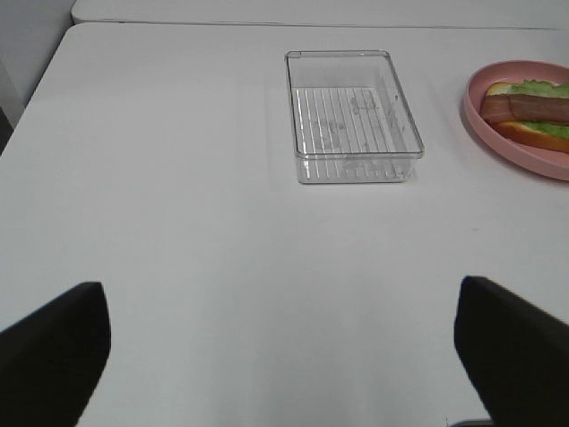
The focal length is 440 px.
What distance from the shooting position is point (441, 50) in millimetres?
661

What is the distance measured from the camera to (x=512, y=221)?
465 mm

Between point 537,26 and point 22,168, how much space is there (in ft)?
2.55

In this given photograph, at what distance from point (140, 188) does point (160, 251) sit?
86mm

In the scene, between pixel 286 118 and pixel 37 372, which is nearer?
pixel 37 372

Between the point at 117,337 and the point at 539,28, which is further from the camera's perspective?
the point at 539,28

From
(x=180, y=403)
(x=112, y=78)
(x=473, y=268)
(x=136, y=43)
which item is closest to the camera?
(x=180, y=403)

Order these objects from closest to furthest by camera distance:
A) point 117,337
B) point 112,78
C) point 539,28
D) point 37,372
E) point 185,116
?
1. point 37,372
2. point 117,337
3. point 185,116
4. point 112,78
5. point 539,28

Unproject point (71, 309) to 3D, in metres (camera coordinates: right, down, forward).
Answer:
(-0.048, 0.021, 0.101)

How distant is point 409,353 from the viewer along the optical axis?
1.223 ft

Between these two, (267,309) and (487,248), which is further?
(487,248)

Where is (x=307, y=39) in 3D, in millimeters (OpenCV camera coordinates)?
(36, -265, 666)

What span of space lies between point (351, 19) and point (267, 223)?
432mm

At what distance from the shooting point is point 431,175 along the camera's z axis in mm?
501

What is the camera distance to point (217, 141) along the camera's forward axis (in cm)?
52.0

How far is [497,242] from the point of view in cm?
44.7

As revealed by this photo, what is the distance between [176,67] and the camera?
1.988 ft

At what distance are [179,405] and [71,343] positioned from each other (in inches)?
10.51

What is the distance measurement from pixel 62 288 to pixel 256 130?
0.27 meters

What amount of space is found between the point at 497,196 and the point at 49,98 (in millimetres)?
547

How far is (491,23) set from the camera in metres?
0.71

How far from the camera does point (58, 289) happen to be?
0.39 meters

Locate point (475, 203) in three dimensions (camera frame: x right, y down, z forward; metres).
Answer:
(0.205, -0.011, 0.478)
